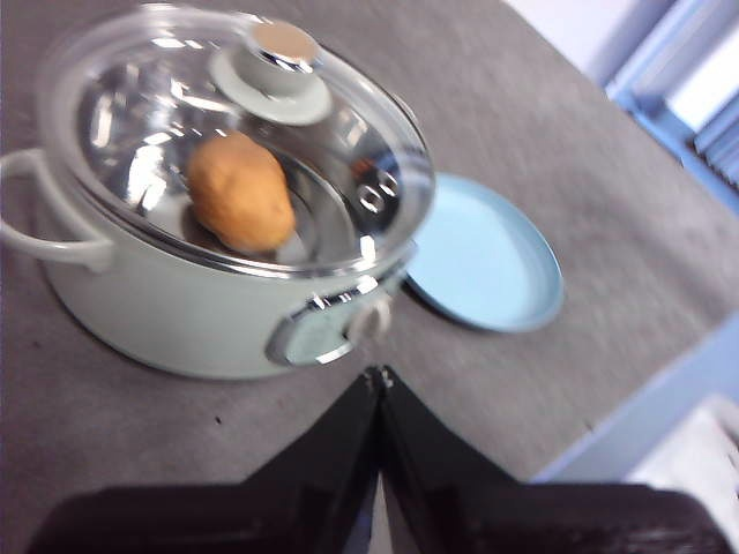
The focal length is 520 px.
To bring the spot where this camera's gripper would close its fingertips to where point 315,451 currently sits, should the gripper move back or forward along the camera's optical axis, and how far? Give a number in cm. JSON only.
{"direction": "back", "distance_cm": 4.4}

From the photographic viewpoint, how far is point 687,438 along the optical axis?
503mm

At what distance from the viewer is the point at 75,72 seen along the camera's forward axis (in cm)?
29.4

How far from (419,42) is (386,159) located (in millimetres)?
507

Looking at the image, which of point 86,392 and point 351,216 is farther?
point 351,216

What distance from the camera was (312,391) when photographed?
1.262 ft

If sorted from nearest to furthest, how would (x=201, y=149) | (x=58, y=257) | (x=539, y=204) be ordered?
(x=58, y=257) → (x=201, y=149) → (x=539, y=204)

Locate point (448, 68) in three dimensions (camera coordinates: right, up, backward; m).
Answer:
(0.107, 0.319, -0.801)

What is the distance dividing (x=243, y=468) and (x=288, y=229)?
15.9cm

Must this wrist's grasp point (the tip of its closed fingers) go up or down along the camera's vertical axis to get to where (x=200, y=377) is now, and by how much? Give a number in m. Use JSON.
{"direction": "down", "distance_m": 0.042}

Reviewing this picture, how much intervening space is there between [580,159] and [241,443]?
651 mm

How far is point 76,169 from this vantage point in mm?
253

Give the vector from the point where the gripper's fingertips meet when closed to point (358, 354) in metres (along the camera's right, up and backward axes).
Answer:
(-0.016, -0.035, -0.287)

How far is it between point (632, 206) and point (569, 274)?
0.238 metres

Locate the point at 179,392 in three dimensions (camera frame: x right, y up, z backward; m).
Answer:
(-0.131, -0.077, -0.349)

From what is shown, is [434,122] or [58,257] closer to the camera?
[58,257]

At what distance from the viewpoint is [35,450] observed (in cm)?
29.8

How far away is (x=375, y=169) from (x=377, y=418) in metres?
0.312

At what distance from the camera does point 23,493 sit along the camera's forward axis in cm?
28.3

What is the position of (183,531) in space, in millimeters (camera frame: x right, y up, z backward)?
(-19, -25, -52)

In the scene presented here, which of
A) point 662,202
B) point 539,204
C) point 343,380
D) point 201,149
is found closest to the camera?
point 201,149

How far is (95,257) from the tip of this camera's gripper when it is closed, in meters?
0.190

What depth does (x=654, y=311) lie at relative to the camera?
2.023ft

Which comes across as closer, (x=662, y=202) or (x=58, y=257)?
(x=58, y=257)

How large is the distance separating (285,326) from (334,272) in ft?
0.140

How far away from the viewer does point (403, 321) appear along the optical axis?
46.0 cm

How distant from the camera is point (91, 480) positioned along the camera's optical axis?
0.983 ft
